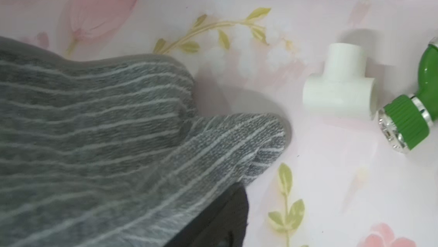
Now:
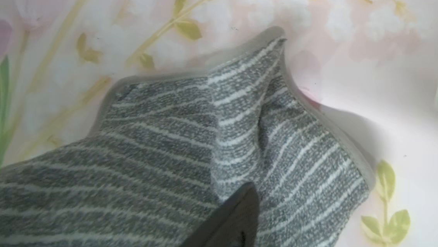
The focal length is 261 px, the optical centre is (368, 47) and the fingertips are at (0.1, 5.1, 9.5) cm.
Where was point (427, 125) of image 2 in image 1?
[313, 128]
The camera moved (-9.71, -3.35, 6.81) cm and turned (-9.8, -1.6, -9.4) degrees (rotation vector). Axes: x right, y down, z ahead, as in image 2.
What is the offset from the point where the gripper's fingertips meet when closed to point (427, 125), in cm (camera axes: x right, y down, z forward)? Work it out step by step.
Same point in image 1: (313, 128)
Lens distortion: small
With the camera's turn undone = (313, 128) rotated by (9.8, 1.6, 9.4) degrees = (314, 72)
Parallax in x = 314 - 427 = -113 px
Pixels from centre = 314 - 368 = -54 px
Depth = (focal length * move right - pixels from centre * move ahead) / parallax = (261 * (-9.71) - (-54) * 6.81) / (-113) = (-2534.31 - (-367.74)) / (-113) = -2166.57 / (-113) = 19.2 cm
Right of the camera ~ 4.3 cm
Down from the camera ~ 5.3 cm
Offset = (right, down, depth) - fingertips = (4.3, 5.3, 19.2) - (0.1, 5.1, 9.5) = (4.2, 0.2, 9.7) cm
Between the fingers? no
